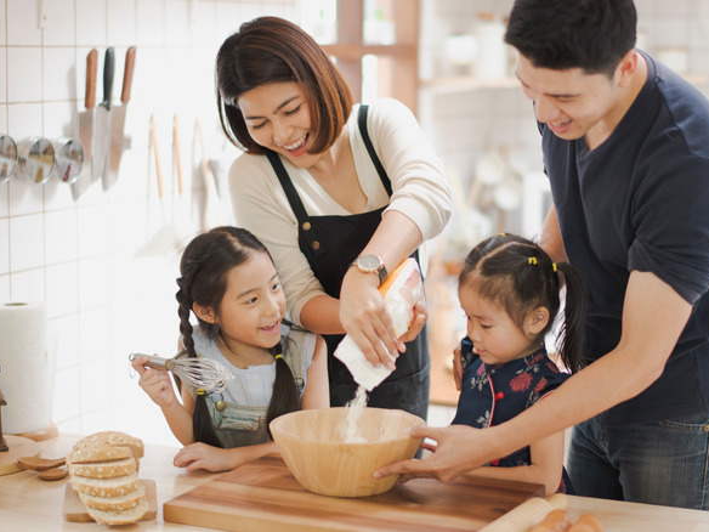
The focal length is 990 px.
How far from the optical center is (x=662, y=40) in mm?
3879

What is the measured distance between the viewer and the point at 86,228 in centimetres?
224

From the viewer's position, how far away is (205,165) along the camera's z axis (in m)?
2.63

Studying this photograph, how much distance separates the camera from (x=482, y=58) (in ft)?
12.6

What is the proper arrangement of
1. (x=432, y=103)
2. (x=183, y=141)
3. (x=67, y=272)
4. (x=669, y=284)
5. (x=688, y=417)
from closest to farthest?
(x=669, y=284) < (x=688, y=417) < (x=67, y=272) < (x=183, y=141) < (x=432, y=103)

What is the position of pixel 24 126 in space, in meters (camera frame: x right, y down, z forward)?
(-0.67, -0.28, 2.04)

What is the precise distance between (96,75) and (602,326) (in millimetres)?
1257

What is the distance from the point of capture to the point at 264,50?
1644 mm

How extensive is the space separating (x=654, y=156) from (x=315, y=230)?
677 millimetres

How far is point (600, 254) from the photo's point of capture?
1524 mm

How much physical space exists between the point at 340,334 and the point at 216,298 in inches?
10.4

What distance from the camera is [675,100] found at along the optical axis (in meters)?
1.38

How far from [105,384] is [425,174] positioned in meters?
1.03

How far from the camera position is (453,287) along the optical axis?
3914 mm

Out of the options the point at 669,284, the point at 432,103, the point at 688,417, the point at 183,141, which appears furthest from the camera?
the point at 432,103

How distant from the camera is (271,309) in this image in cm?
174

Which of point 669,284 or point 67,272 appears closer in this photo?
point 669,284

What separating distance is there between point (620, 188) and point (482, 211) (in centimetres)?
265

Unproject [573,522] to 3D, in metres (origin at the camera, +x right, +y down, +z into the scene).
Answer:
(0.29, 0.33, 1.29)

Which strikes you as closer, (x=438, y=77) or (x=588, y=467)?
(x=588, y=467)

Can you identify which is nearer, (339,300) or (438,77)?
(339,300)

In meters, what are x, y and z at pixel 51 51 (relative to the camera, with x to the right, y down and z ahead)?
(-0.64, -0.45, 2.10)

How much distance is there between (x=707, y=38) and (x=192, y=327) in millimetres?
2732
